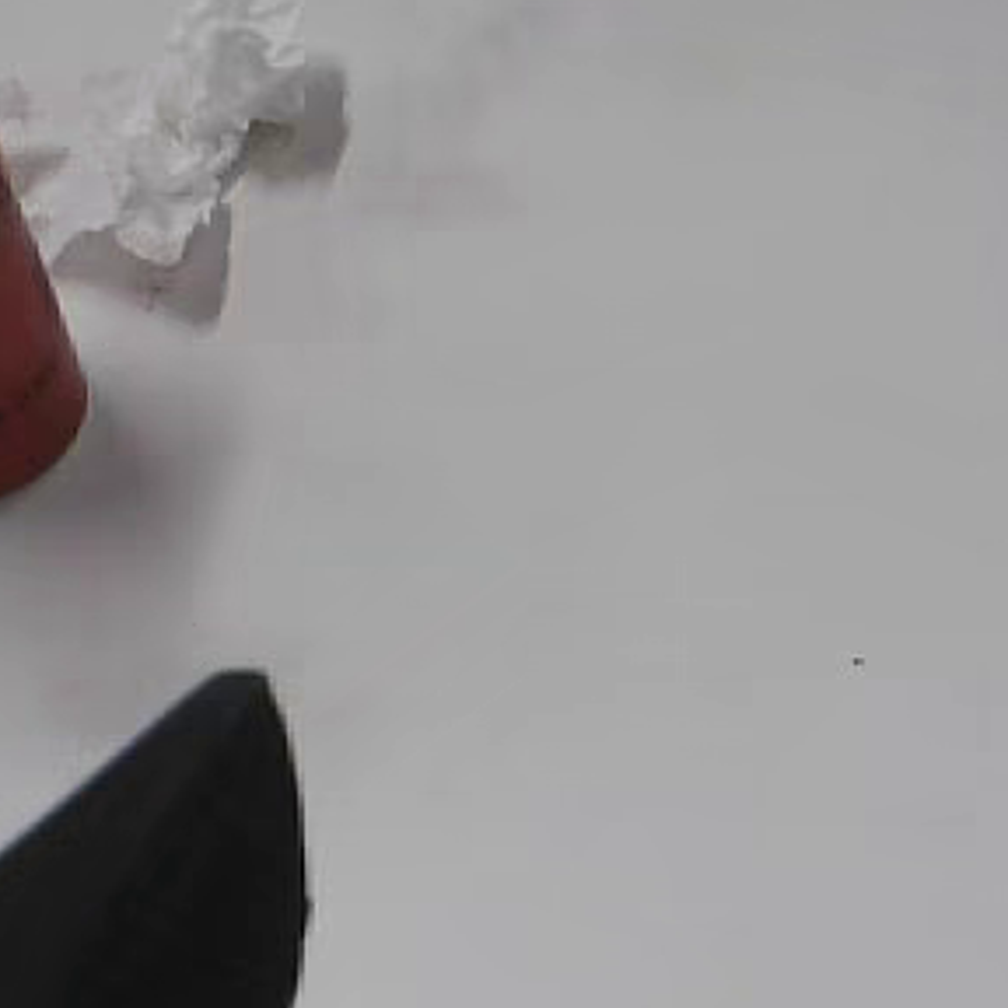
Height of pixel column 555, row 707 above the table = 0.0 centimetres
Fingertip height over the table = 20.5 centimetres
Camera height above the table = 31.5 centimetres
